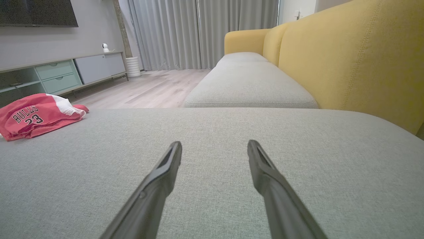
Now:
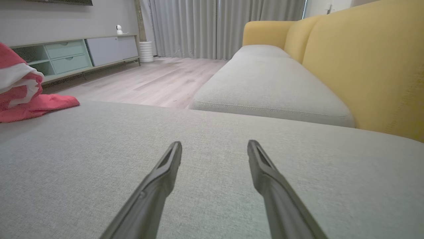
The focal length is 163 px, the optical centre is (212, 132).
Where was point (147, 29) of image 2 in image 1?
[132, 45]
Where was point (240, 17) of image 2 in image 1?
[220, 28]
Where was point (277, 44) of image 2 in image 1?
[256, 50]
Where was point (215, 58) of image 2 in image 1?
[200, 68]
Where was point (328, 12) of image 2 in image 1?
[297, 18]
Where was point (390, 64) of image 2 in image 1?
[337, 58]
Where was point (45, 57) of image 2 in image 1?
[36, 78]
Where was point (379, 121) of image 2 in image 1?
[335, 103]
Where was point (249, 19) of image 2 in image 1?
[229, 29]
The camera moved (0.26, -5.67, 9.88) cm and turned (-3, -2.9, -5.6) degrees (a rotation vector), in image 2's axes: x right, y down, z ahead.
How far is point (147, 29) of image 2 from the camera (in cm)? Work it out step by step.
Same point in image 1: (132, 45)
Lens distortion: small
With the camera's turn undone = (132, 45) rotated by (3, 2.9, 5.6) degrees = (149, 29)
Disparity in x = 149 − 147 = 2 px, too small to triangulate
Estimated depth ≈ 343.1 cm
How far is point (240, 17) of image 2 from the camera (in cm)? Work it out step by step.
Same point in image 1: (220, 28)
Lens distortion: small
With the camera's turn undone = (220, 28) rotated by (3, 2.9, 5.6) degrees = (240, 17)
Disparity in x = 240 − 240 = 0 px, too small to triangulate
Estimated depth ≈ 310.3 cm
